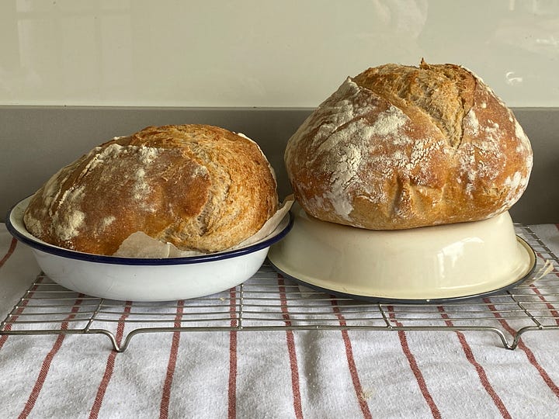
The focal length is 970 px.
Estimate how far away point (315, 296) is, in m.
0.91
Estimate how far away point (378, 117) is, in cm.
87.8
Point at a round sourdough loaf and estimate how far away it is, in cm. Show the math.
Position in the image: (159, 192)
Edges: (26, 211), (273, 176)
Apparent size = √((273 - 26)² + (211 - 176)²) = 249 px
Real size ≈ 22.1 cm
Distance from the camera = focal length · real size / apparent size = 970 · 22.1 / 249 = 86.1 cm
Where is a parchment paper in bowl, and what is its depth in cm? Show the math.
Position in the image: (171, 251)
Edges: (113, 255), (290, 207)
Apparent size = √((290 - 113)² + (255 - 207)²) = 183 px
Real size ≈ 15.9 cm
Distance from the camera = focal length · real size / apparent size = 970 · 15.9 / 183 = 84.3 cm
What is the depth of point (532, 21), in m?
1.06
